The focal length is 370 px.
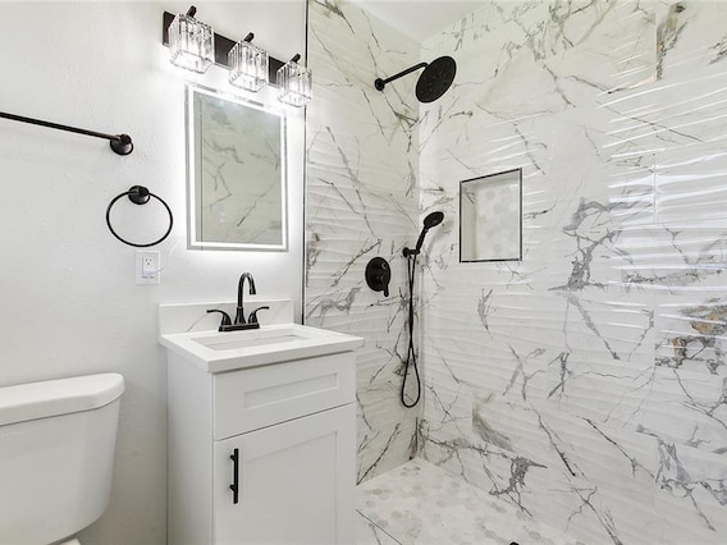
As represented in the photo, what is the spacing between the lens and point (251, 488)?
1071mm

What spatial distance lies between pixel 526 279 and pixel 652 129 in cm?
73

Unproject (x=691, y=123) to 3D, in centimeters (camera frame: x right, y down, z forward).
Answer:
(113, -51, 126)

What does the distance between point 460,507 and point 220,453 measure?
1.28 meters

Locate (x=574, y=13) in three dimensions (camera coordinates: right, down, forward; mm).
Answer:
(898, -1104, 1564)

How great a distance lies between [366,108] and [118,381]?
164cm

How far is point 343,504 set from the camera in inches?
50.3

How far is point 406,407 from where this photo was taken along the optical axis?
2140 millimetres

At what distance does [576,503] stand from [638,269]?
100cm

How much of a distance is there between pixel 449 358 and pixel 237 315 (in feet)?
3.82

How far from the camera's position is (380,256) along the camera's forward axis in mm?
2024

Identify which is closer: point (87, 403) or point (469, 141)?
point (87, 403)

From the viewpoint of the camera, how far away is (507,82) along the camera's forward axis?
179cm

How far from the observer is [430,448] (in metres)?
2.14

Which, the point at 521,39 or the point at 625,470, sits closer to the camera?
the point at 625,470

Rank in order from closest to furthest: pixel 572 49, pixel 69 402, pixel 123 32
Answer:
1. pixel 69 402
2. pixel 123 32
3. pixel 572 49

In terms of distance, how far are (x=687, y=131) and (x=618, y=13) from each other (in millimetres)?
562

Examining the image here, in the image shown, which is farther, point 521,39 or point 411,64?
point 411,64

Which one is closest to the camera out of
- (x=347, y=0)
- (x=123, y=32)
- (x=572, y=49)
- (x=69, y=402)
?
(x=69, y=402)

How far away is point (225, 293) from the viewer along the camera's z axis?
4.95 feet

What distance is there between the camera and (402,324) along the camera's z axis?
7.00 feet

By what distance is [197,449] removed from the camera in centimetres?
111

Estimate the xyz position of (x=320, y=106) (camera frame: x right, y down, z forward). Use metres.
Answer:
(-0.20, -0.80, 1.78)
